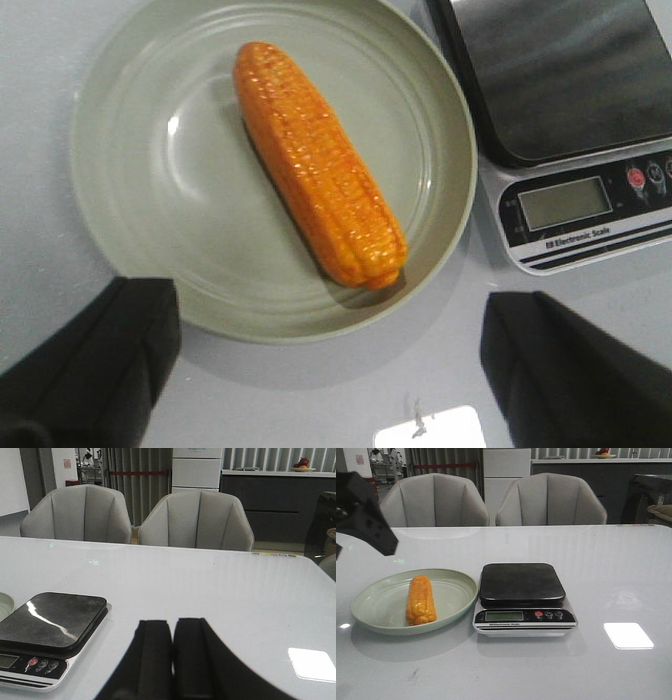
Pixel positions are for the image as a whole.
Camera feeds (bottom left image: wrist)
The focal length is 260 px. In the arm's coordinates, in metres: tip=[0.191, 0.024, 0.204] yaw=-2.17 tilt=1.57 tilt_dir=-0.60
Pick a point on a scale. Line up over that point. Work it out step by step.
Scale: pixel (50, 619)
Going straight down, the gripper lands at: (173, 638)
Error right in the image ≈ -0.190 m
Error up in the image ≈ 0.254 m
Image right, in the arm's axes = (cos(yaw), sin(yaw)) = (cos(-2.17), sin(-2.17)) = (-0.564, -0.826)
Image up, in the arm's axes = (-sin(yaw), cos(yaw)) = (0.826, -0.564)
Move = error right × image right + error up × image up = -0.190 × (-0.564, -0.826) + 0.254 × (0.826, -0.564) = (0.317, 0.014) m
Target = tip + move = (0.191, 0.024) + (0.317, 0.014) = (0.508, 0.038) m
Distance to move = √(0.317² + 0.014²) = 0.317 m
Lined up before moving (within 0.02 m)? 0.317 ≥ 0.02, so no
